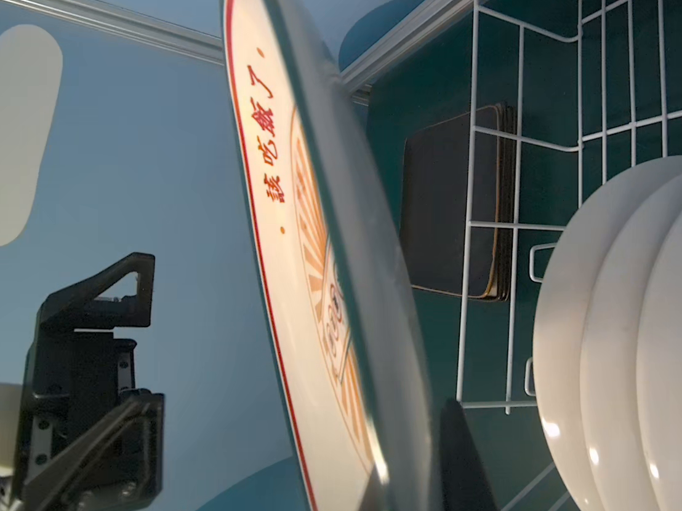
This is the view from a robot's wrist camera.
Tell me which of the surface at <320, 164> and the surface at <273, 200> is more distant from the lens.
the surface at <273, 200>
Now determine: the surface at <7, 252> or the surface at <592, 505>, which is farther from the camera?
the surface at <7, 252>
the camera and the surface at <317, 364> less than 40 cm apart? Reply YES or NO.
YES
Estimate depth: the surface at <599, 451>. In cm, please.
16.9 cm
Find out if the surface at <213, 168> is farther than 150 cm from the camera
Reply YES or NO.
NO
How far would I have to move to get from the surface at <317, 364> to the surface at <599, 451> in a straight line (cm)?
12.2 cm
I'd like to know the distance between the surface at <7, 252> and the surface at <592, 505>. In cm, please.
78.5 cm
